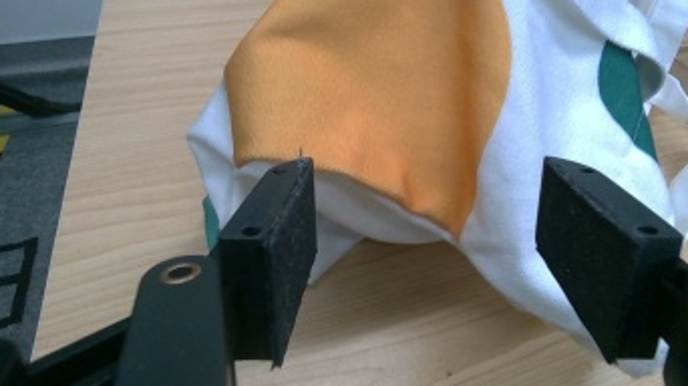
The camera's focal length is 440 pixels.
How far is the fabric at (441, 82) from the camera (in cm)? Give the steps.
Actual size ≈ 14.8 cm
Edge pixels: (245, 37), (651, 131)
Apparent size = sqrt((651 - 245)^2 + (131 - 37)^2) = 417 px
Distance = focal length * actual size / apparent size = 440 * 14.8 / 417 = 15.6 cm
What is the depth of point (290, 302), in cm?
8.2
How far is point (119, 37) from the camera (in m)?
0.367
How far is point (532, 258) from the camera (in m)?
0.133
